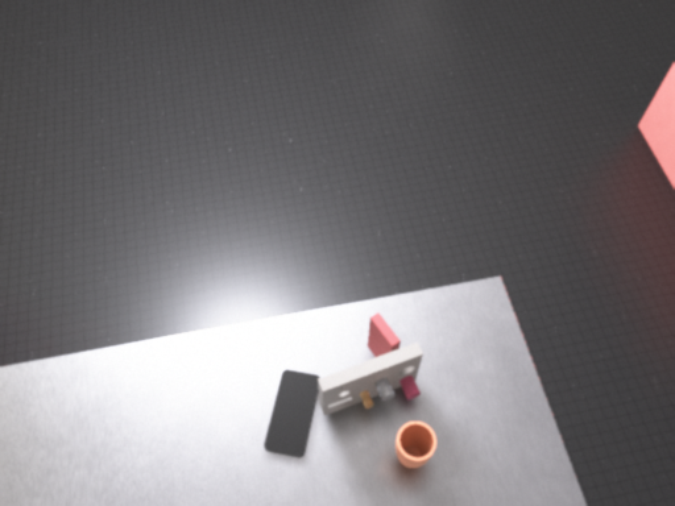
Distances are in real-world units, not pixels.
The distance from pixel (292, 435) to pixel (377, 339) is 21.3cm.
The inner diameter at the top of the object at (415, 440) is 5.2cm.
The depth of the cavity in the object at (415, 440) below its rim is 8.8cm.
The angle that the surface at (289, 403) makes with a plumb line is 90 degrees.
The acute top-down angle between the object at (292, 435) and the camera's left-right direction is 79 degrees.
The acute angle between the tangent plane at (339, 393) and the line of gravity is 0 degrees.
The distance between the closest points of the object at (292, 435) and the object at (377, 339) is 10.3cm.
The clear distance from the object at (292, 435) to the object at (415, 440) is 14.7cm.
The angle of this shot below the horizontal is 59 degrees.
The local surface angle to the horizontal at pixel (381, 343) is 89 degrees.
